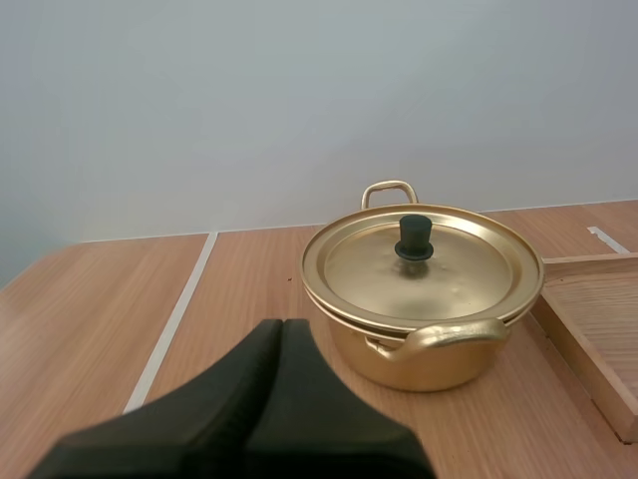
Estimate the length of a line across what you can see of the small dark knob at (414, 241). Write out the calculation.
True span ≈ 3.3 cm
Edge pixels: (414, 215), (414, 260)
Span in the image = 260 - 215 = 45 px
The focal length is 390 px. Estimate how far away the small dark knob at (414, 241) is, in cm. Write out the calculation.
Depth = focal length · true span / span in the image = 390 · 3.3 / 45 = 28.6 cm
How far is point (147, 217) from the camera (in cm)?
49.1
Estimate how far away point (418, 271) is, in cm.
26.3
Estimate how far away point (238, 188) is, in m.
0.474
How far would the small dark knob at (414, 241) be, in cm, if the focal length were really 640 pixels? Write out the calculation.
Depth = focal length · true span / span in the image = 640 · 3.3 / 45 = 46.9 cm
